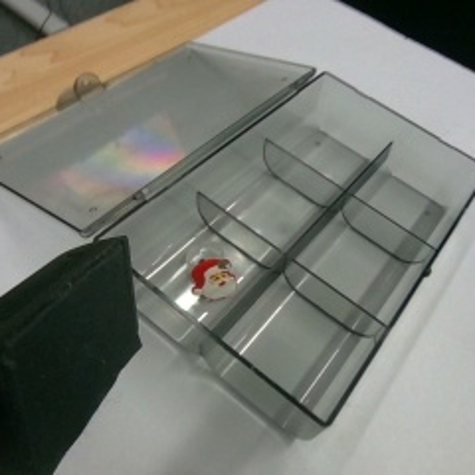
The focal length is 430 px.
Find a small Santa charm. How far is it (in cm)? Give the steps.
Location: (214, 280)
Edge pixels: (192, 279), (234, 279)
Apparent span = 234 - 192 = 42 px
Real span ≈ 2.0 cm
Distance from the camera = focal length × real span / apparent span = 430 × 2.0 / 42 = 20.5 cm
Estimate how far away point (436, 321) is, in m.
0.241
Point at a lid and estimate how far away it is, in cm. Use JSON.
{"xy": [99, 155], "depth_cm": 26.3}
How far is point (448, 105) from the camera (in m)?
0.360
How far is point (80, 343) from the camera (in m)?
0.071
